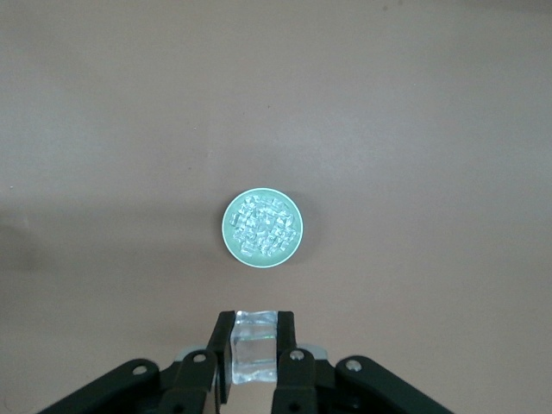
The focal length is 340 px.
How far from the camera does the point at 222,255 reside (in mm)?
613

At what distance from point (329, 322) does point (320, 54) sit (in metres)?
0.486

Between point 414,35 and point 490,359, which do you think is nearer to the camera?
point 414,35

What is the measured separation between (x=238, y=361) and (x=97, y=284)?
1.894 ft

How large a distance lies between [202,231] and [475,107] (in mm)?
540

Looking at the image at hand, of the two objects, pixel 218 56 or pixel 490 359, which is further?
pixel 490 359

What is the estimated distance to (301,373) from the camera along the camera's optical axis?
106 mm

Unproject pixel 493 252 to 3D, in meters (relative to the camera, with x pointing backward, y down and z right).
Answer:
(-0.620, 0.082, 0.404)

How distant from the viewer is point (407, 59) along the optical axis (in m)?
0.582

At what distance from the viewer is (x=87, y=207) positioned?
1.972ft

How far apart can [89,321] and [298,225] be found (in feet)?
1.426

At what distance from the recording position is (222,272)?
616mm

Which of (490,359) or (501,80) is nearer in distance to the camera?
(501,80)

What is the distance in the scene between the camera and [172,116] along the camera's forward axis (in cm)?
58.7

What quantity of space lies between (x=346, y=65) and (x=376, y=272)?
0.375m

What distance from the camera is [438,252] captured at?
61.8 cm

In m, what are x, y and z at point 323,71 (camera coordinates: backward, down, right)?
(-0.582, -0.240, 0.079)

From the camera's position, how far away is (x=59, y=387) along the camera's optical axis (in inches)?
25.04

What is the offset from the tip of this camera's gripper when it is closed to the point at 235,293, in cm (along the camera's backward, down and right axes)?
(-45.7, 9.9, -6.7)

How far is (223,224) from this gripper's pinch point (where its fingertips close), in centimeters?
40.3

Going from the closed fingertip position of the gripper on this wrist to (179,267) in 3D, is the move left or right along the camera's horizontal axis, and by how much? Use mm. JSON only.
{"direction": "left", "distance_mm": 170}

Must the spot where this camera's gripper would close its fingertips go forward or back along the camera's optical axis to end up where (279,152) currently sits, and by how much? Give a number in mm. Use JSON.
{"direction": "forward", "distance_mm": 432}

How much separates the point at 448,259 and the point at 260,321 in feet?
1.883

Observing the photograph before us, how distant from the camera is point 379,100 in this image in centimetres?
58.8

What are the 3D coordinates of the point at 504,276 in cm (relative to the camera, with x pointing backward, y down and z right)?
(-62.5, 12.9, 42.9)
